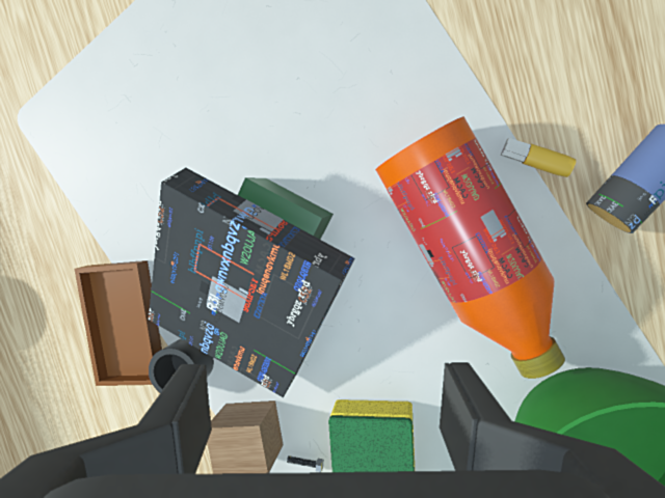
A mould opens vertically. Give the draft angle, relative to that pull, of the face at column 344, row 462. 90 degrees
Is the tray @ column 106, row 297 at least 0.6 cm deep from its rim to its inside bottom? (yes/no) yes
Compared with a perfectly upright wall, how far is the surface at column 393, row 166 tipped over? 50 degrees
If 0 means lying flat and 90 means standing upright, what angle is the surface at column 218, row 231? 26 degrees
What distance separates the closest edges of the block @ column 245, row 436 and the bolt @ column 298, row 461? 0.8 cm
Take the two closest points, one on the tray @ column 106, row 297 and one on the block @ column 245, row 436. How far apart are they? 5.7 cm
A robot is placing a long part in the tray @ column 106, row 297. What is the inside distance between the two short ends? 9.5 cm
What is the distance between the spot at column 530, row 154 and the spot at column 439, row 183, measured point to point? 8.2 cm
